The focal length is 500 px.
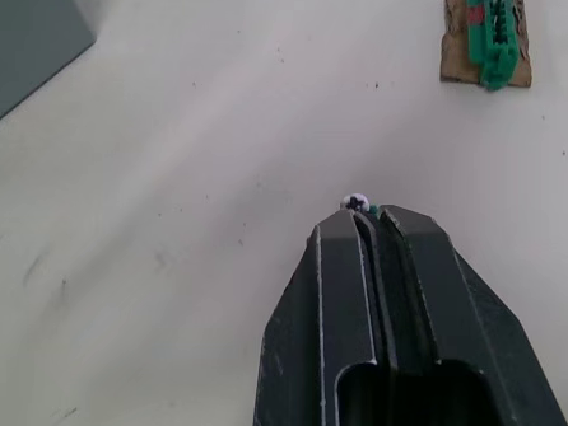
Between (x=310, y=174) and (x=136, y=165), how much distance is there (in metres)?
0.049

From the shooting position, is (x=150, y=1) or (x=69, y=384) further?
(x=150, y=1)

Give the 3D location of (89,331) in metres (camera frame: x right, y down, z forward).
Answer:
(-0.046, 0.028, 0.121)

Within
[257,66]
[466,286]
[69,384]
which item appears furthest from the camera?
[257,66]

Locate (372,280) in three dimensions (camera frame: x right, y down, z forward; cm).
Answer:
(1.3, 1.0, 7.0)

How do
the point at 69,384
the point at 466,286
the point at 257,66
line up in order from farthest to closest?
the point at 257,66 > the point at 69,384 > the point at 466,286

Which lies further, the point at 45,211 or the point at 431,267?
the point at 45,211

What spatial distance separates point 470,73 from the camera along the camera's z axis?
0.142 meters

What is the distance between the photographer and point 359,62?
15.0cm

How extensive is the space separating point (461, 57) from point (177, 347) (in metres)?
0.113

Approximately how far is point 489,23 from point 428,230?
3.58 inches

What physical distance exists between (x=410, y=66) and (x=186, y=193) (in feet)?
0.248

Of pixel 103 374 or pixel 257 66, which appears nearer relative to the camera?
pixel 103 374

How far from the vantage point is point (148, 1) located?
0.561 feet

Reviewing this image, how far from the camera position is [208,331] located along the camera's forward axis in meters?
0.118

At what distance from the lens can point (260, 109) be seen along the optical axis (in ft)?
0.478

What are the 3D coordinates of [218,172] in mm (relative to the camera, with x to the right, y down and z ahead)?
(-18, -11, 138)

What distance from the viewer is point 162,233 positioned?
0.430 ft

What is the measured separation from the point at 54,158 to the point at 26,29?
41mm

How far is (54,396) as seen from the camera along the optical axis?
11.5 centimetres

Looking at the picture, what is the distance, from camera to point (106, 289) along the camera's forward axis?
0.412 ft

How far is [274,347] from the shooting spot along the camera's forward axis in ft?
0.211
